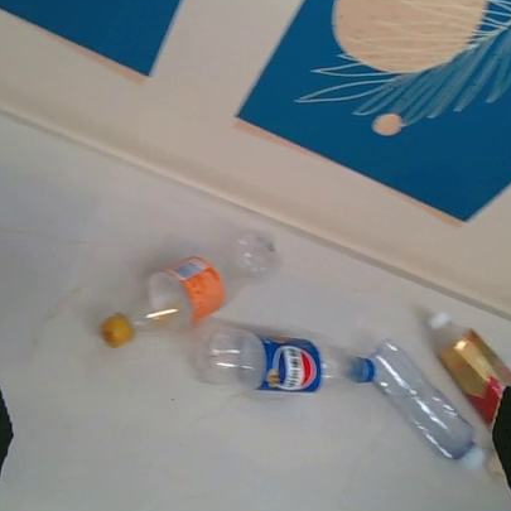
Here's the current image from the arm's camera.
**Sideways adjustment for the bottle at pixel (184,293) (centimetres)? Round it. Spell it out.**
left: six centimetres

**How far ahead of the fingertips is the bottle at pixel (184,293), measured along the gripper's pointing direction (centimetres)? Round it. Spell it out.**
thirty-seven centimetres

